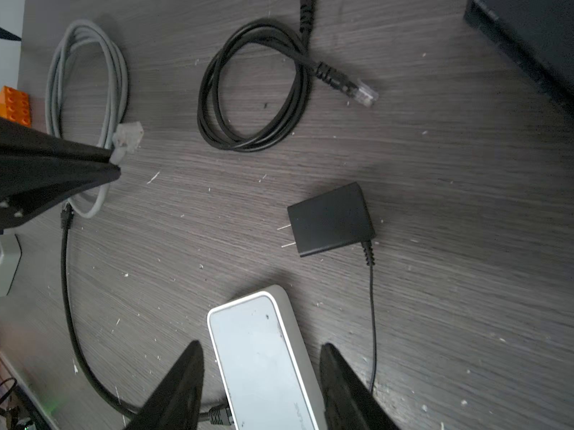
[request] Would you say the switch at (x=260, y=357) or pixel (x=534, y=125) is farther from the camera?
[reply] the switch at (x=260, y=357)
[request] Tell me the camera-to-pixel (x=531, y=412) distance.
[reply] 141 mm
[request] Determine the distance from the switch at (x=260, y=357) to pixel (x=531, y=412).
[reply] 153 mm
